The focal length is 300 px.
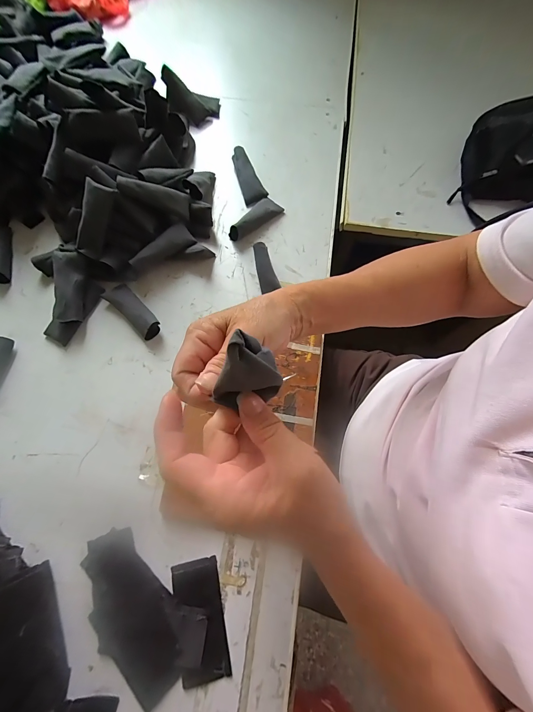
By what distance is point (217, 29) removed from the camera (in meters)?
0.693

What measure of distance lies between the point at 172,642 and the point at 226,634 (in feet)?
0.198

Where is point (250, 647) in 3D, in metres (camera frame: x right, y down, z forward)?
(-0.018, 0.332, 0.336)

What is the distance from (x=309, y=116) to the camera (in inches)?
23.89

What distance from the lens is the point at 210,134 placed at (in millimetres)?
595

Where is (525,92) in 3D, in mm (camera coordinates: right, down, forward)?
(914, -930, 1042)

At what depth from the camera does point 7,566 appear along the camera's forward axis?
13.28 inches

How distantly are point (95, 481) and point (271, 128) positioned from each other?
0.696 m

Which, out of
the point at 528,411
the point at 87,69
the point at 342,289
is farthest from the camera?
the point at 87,69

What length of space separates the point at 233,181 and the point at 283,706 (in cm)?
74.7

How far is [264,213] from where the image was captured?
50.3cm

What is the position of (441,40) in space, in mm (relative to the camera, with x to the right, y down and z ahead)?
(471, -846, 794)

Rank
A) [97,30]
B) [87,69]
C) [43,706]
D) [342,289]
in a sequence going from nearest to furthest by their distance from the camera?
[342,289]
[43,706]
[87,69]
[97,30]

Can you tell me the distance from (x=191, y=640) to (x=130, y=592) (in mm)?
89

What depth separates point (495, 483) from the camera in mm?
188

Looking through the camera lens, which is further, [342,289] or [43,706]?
[43,706]

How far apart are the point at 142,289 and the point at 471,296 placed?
445mm

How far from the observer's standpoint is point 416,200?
0.530 meters

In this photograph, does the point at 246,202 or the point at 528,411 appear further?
the point at 246,202

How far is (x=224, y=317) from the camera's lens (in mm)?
219

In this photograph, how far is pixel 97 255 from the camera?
447 millimetres

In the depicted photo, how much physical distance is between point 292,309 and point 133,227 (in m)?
0.345

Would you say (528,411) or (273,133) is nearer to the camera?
(528,411)
